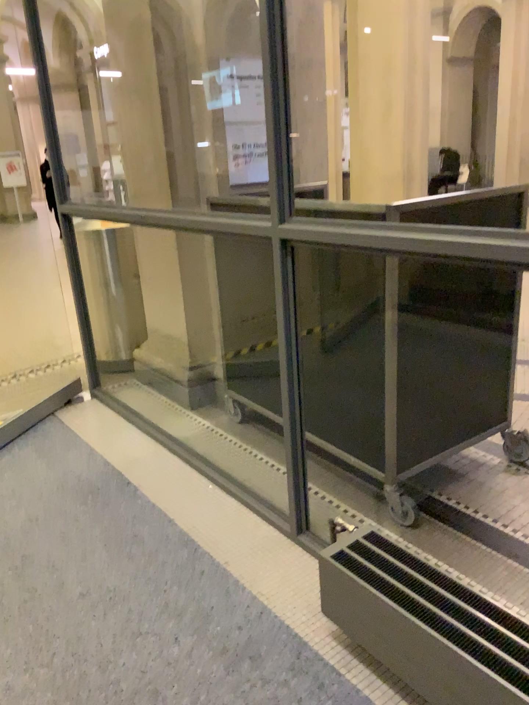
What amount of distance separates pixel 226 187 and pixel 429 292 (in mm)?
1465

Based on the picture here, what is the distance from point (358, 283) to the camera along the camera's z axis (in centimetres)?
212

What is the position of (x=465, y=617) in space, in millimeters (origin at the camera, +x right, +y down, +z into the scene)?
(466, 627, 1345)

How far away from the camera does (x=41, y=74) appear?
3.12 m

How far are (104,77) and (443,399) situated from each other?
234 centimetres

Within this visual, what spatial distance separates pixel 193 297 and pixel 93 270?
2.93ft

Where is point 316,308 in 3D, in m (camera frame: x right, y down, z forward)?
(0.22, -0.15, 2.35)

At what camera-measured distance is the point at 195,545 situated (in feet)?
7.04

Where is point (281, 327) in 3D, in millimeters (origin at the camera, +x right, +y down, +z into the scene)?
(62, -59, 2029)

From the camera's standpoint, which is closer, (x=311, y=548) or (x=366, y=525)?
(x=366, y=525)

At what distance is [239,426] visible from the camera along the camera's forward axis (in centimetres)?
305

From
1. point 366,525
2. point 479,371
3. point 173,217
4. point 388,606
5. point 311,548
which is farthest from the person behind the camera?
point 173,217

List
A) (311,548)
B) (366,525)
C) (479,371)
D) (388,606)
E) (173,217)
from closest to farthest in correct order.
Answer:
1. (388,606)
2. (366,525)
3. (311,548)
4. (479,371)
5. (173,217)

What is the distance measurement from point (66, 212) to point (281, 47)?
2024 mm

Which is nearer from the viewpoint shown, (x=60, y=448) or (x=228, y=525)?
(x=228, y=525)

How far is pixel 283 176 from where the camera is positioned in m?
1.73

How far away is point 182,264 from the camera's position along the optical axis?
3.37 metres

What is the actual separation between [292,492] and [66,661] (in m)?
0.94

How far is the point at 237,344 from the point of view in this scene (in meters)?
2.92

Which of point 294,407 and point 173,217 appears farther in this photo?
point 173,217

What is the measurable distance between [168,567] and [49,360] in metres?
2.46

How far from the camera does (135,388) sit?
12.1 ft

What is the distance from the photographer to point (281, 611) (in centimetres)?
180
